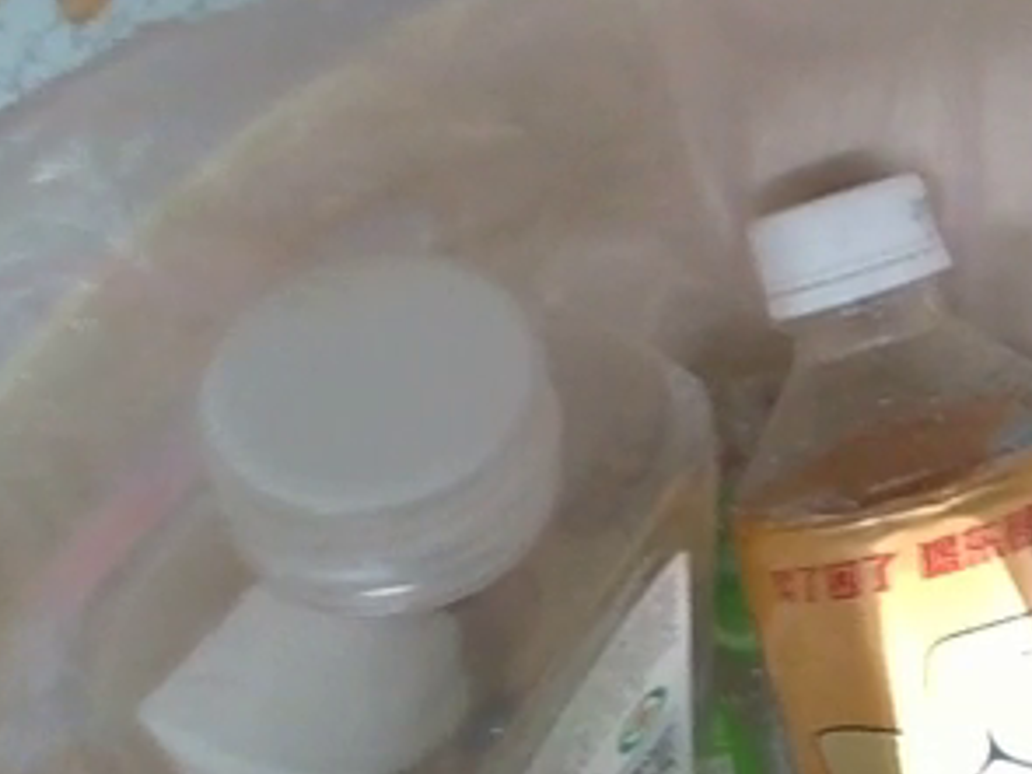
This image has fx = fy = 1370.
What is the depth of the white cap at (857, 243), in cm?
21.8
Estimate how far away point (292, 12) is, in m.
0.149
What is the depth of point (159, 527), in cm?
17.0
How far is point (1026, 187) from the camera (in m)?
0.221
